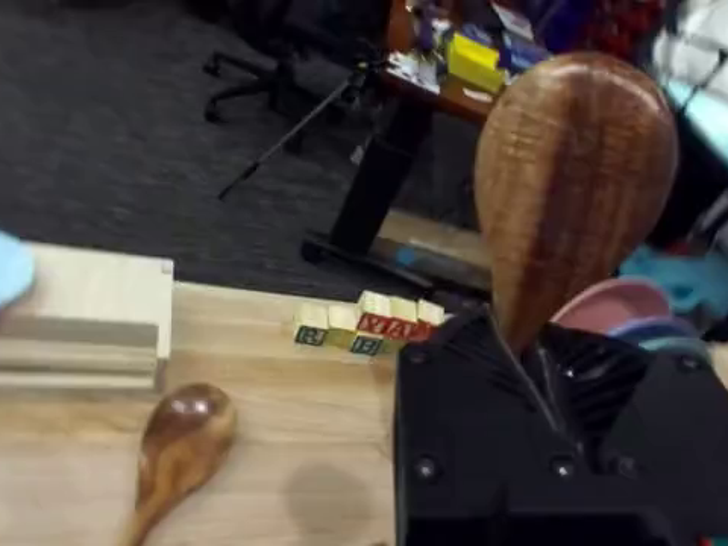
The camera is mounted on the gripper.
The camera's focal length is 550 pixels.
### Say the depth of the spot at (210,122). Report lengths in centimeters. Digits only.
237.1

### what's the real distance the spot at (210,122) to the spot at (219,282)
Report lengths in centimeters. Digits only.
91.9

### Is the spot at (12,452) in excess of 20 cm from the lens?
Yes.

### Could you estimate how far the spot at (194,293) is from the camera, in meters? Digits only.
0.578

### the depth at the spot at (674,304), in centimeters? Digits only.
193.0

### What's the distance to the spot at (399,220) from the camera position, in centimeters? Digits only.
214.1

